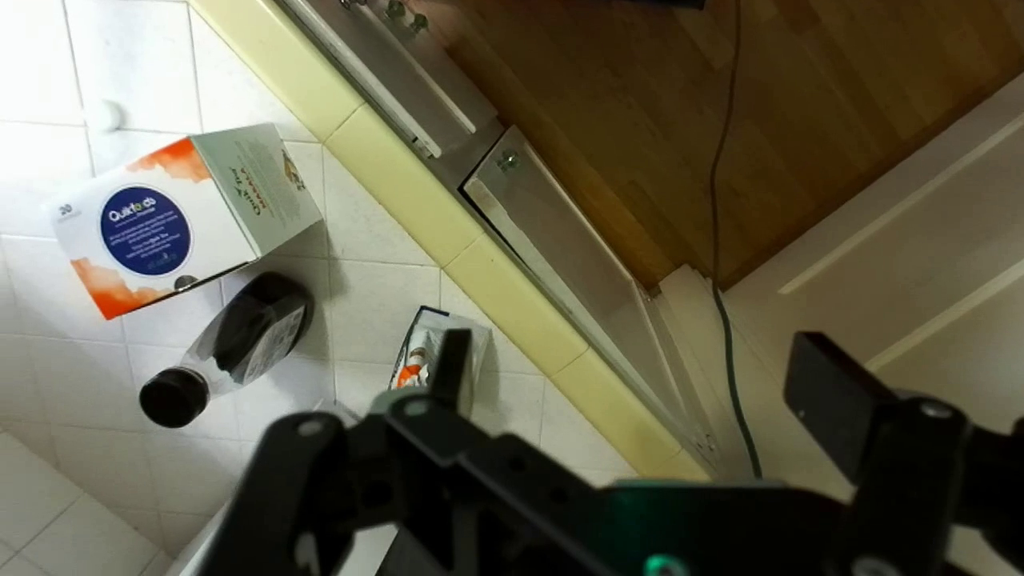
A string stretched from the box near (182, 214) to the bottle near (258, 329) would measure 11.2 centimetres.
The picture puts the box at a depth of 42.0 centimetres.
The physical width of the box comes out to 9.6 centimetres.
